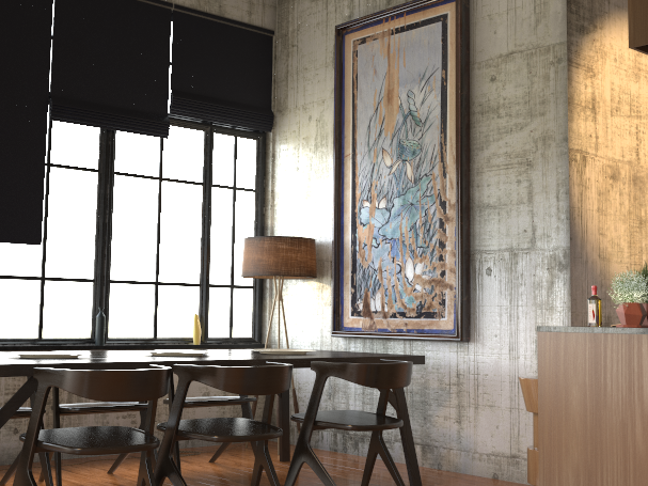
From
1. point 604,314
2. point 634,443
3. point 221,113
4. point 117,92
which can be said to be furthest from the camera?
point 221,113

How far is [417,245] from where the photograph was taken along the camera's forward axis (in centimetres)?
851

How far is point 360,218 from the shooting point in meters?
9.08

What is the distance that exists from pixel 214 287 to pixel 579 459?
19.6ft

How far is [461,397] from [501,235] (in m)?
1.43

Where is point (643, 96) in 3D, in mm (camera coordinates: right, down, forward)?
(2798, -1284, 8274)

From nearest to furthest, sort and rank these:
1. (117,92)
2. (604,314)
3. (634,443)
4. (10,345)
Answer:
(634,443) → (604,314) → (10,345) → (117,92)

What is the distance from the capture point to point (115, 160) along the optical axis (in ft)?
29.7

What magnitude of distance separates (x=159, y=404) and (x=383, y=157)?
3.19 metres

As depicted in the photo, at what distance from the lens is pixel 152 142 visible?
30.6ft

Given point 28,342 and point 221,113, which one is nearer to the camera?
point 28,342

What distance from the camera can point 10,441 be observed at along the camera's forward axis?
814 cm

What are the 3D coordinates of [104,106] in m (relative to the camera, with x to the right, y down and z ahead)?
(-2.08, -1.29, 8.89)

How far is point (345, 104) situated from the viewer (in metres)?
9.35

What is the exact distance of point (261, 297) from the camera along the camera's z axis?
10109 millimetres

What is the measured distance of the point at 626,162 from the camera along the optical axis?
26.3 feet

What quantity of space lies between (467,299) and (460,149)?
1.29 meters

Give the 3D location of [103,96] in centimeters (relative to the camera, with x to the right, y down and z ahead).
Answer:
(-209, -138, 890)

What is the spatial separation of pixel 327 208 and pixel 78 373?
190 inches

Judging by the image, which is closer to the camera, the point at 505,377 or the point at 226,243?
the point at 505,377

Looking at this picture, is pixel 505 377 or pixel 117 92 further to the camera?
pixel 117 92

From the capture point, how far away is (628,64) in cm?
814

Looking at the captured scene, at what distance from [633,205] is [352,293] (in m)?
2.70
